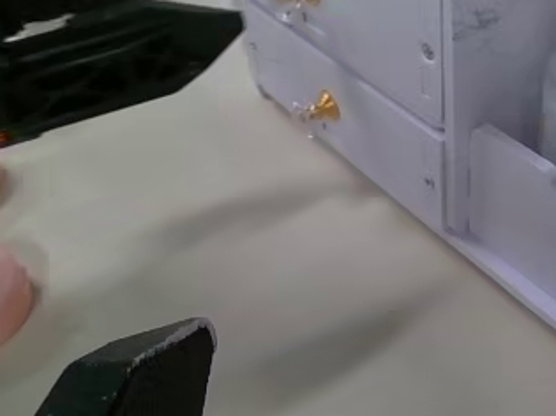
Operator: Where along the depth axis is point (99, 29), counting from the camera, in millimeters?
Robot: about 209 millimeters
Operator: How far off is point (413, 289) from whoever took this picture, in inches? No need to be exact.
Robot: about 11 inches
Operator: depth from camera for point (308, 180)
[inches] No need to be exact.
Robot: about 13 inches
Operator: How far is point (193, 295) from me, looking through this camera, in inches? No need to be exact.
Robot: about 11 inches
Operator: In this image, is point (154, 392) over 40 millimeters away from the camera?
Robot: yes
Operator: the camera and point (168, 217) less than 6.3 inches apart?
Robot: no
